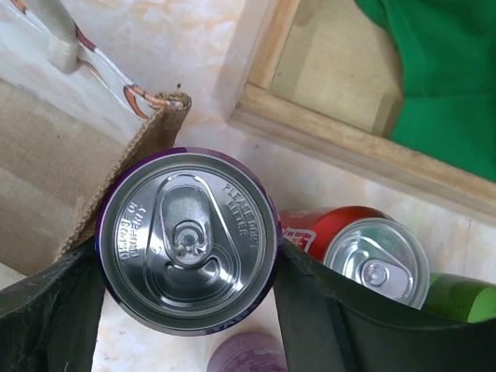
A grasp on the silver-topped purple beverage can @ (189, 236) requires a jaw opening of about 0.059 meters.
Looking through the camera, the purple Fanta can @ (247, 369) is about 0.223 meters away.
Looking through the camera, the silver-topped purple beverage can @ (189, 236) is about 0.118 meters away.
